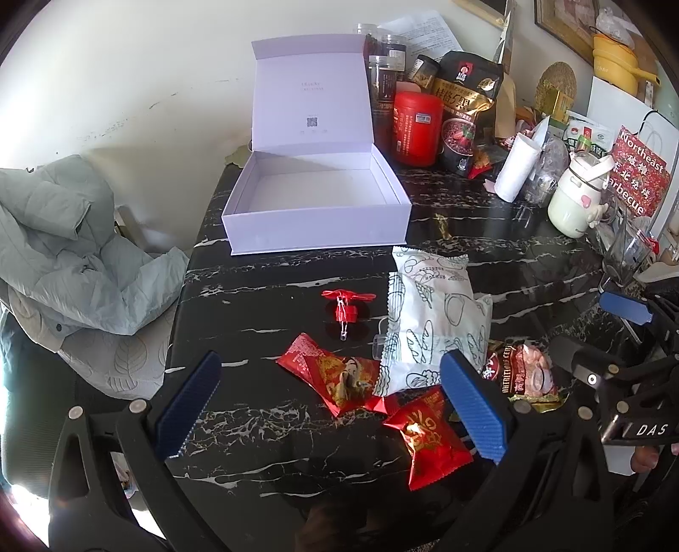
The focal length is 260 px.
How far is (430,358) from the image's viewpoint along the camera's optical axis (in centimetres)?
16.4

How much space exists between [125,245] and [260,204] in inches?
23.44

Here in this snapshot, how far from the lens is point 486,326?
0.578 feet

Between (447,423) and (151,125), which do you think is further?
(151,125)

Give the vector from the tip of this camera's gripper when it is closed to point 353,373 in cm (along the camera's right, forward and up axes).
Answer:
(1.6, 4.8, -3.9)

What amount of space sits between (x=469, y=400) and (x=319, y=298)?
0.667 feet

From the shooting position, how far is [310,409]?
0.191 m

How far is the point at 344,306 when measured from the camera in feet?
0.762

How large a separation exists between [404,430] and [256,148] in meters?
0.475

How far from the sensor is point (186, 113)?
1.679 feet

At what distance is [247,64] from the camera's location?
46.0 centimetres

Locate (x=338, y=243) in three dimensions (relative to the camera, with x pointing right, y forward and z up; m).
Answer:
(0.008, 0.318, 0.035)

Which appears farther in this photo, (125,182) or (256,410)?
(125,182)

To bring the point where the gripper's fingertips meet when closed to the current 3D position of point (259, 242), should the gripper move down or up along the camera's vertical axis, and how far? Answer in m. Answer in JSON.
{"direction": "up", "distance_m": 0.071}

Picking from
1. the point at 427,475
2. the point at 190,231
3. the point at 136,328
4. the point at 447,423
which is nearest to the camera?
the point at 427,475

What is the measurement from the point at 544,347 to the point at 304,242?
1.036 ft

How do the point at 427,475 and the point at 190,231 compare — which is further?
the point at 190,231

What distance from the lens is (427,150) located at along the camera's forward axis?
466 millimetres

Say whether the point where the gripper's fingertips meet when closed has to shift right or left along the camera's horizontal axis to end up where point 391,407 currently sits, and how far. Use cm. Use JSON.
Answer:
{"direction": "right", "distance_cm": 4.6}

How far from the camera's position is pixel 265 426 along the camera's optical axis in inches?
7.09

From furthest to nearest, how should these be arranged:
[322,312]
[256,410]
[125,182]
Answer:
[125,182] → [322,312] → [256,410]

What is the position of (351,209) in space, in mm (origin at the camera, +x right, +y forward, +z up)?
(22, 283, 70)

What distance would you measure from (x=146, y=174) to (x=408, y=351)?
821 millimetres

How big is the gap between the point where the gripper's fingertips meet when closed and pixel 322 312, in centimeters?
12.9

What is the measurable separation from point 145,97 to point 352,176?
1.984ft

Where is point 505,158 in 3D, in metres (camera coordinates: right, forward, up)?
(0.362, 0.415, 0.236)

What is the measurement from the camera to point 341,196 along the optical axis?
40.4 centimetres
